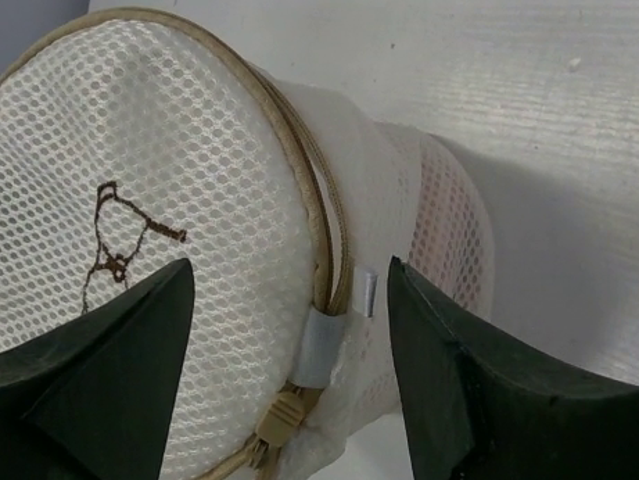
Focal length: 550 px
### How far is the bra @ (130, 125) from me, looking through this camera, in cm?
Around 16.9 cm.

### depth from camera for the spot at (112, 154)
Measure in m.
Around 0.174 m.

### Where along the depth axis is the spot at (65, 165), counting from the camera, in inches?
Around 7.3 in.

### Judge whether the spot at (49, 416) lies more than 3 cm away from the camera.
Yes.

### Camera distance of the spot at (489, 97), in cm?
Around 27.5 cm.

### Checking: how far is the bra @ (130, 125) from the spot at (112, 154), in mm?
Around 12 mm.

